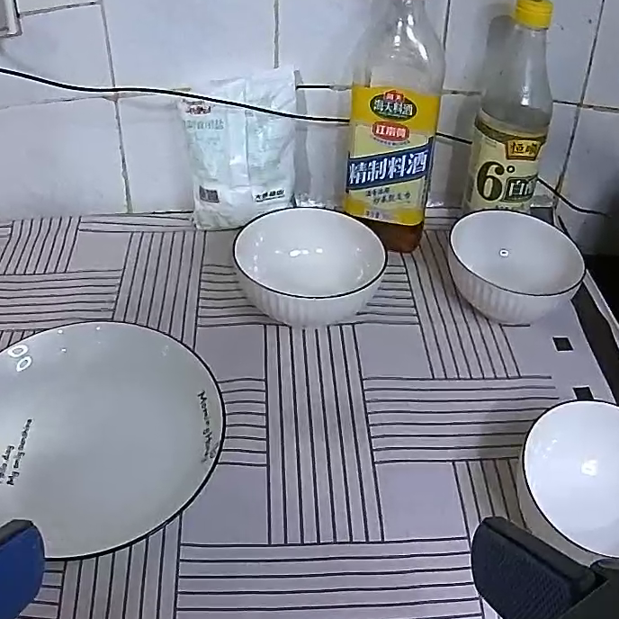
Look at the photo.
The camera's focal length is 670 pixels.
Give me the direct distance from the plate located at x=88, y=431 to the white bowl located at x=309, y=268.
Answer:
22.7 centimetres
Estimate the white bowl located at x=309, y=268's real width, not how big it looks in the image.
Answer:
11.6 centimetres
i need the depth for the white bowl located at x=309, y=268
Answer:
55.5 centimetres
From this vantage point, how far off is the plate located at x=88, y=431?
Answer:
46.1 centimetres
